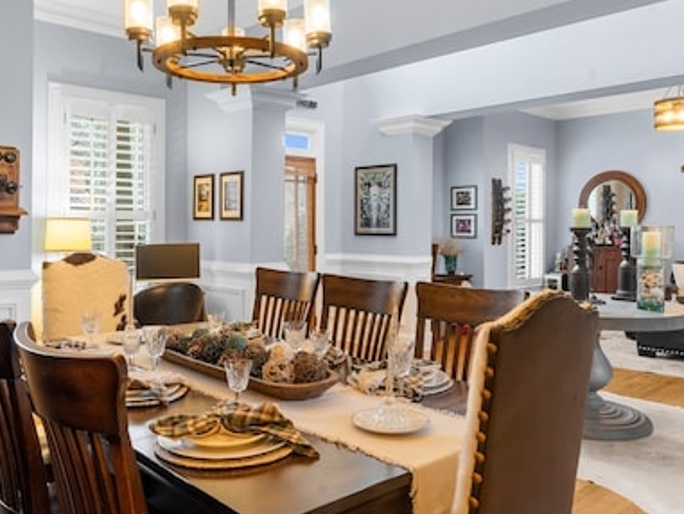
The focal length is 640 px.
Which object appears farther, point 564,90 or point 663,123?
point 663,123

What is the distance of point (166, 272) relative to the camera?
4711 mm

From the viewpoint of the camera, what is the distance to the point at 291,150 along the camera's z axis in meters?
6.89

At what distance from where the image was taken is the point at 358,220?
6844mm

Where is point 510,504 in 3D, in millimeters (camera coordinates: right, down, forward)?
(310, 454, 1216)

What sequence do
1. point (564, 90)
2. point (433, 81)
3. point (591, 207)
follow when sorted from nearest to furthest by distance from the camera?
point (564, 90) → point (433, 81) → point (591, 207)

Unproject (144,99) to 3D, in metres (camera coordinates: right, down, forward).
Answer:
(-1.62, -1.28, 5.09)

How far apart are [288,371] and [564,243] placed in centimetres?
769

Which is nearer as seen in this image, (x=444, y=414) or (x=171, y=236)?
(x=444, y=414)

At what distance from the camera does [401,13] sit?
3.62 meters

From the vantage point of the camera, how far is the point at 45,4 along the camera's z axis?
14.4 ft

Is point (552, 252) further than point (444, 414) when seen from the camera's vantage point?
Yes

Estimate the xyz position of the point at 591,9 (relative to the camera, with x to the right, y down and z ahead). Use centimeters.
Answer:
(119, -118, 304)

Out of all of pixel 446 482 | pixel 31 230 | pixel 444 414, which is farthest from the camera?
pixel 31 230

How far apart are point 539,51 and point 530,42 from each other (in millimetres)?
118

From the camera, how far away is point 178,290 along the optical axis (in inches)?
182

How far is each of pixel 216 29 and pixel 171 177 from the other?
129 centimetres

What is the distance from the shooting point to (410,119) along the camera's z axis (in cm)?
616

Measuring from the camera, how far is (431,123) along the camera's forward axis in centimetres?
632

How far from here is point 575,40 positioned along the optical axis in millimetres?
4945

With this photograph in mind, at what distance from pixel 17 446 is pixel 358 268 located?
5.40m

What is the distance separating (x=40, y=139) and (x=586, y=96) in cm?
419

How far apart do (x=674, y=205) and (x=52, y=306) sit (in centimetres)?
722
